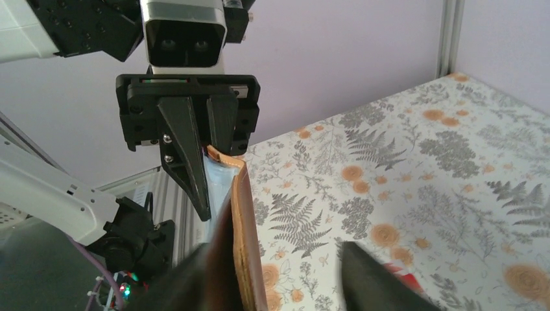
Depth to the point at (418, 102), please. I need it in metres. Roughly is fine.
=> The camera is 0.65 metres from the point at (418, 102).
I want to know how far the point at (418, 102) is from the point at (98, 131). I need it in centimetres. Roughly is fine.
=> 76 centimetres or so.
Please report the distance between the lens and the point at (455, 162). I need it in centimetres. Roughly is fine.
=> 50 centimetres.
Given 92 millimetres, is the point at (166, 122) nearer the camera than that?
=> no
